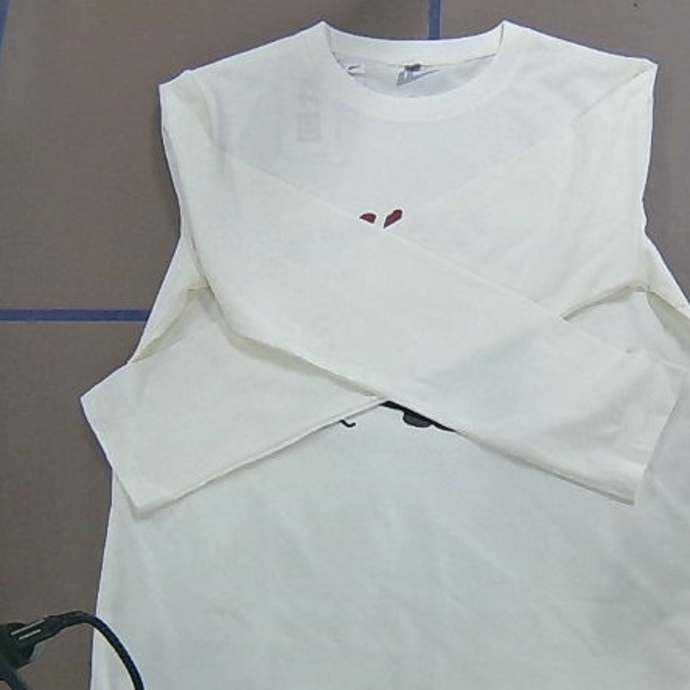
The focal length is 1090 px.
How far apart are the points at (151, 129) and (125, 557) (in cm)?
38.7
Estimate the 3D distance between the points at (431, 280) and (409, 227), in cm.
5.7
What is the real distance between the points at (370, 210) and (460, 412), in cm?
20.4
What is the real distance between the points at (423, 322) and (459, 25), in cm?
30.9
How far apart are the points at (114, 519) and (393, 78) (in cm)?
46.2
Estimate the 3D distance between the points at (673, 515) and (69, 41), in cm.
68.1
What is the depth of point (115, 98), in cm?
97.3
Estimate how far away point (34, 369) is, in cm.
87.7
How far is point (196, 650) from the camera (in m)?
0.798
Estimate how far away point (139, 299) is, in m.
0.899
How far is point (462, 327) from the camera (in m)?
0.885
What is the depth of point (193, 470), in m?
0.844
